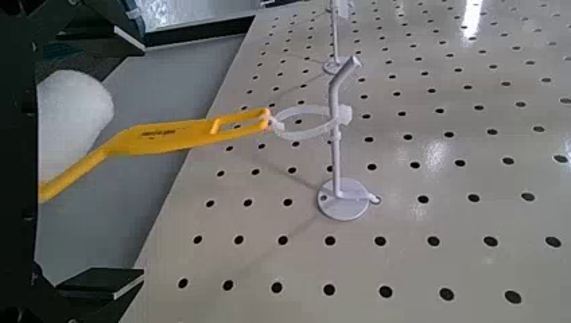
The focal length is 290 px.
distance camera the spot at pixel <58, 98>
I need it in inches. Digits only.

7

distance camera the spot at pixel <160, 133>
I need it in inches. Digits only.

6

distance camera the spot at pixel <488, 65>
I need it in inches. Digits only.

10

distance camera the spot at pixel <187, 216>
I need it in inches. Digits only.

8

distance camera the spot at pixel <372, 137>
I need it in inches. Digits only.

9

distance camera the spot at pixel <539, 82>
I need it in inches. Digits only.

9

